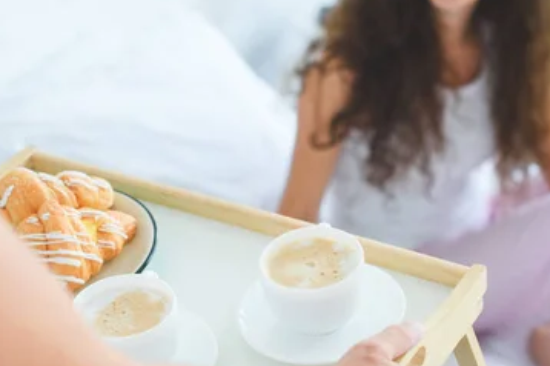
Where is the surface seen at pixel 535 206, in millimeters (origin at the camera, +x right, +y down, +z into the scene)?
(405, 37, 1469)

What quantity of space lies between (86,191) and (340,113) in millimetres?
511

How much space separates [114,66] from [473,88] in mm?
581

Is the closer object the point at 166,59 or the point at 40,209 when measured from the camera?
the point at 40,209

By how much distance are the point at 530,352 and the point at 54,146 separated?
2.53ft

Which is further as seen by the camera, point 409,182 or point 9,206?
point 409,182

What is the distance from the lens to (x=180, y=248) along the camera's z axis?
103cm

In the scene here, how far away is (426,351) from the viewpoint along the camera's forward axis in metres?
0.84

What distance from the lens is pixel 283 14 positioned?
2123mm

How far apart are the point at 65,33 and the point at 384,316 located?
0.88 m

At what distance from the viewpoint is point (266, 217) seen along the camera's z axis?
1.04 meters

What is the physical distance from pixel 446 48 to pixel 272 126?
31 cm

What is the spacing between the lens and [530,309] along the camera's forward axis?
1.50 m

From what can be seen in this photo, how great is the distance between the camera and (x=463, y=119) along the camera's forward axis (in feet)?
4.94

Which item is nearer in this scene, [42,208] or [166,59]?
[42,208]

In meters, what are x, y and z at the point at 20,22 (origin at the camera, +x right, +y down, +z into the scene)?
(-0.39, -0.25, 1.45)

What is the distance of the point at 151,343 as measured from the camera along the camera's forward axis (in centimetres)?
82

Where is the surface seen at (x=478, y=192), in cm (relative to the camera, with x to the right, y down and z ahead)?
(35, 2, 161)

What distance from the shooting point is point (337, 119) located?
1.42 meters

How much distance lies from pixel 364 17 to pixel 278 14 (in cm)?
67

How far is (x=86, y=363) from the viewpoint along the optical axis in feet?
1.46
